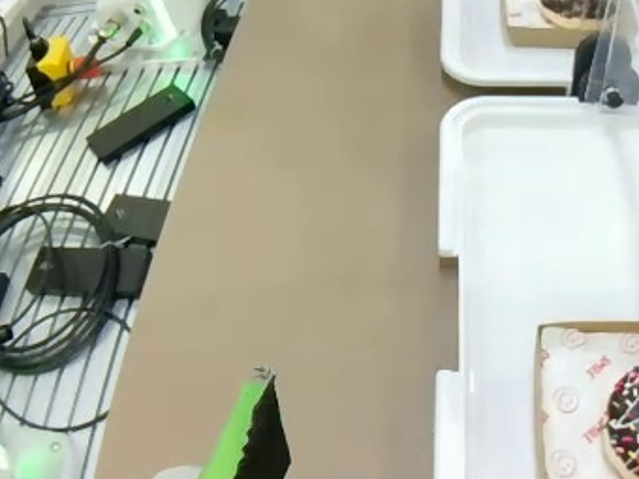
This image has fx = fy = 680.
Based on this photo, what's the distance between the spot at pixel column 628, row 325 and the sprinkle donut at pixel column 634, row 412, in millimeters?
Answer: 66mm
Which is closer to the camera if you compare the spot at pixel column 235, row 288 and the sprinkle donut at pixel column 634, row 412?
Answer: the sprinkle donut at pixel column 634, row 412
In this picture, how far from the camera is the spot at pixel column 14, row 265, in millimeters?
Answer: 801mm
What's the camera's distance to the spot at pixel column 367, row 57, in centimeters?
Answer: 70.8cm
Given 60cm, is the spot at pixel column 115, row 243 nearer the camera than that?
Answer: nope
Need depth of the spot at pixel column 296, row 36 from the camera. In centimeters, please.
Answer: 75.6cm
